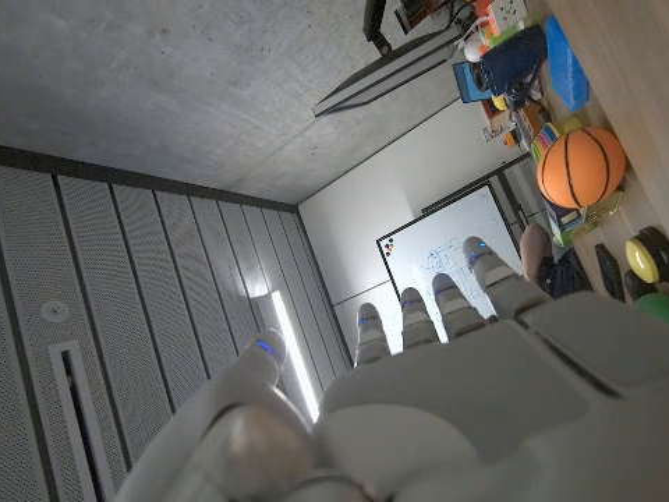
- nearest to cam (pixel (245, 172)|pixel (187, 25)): Pixel (187, 25)
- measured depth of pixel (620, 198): 0.50 m
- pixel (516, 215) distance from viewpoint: 1.72 m
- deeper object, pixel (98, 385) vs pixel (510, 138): Pixel (510, 138)
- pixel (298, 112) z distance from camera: 1.67 m
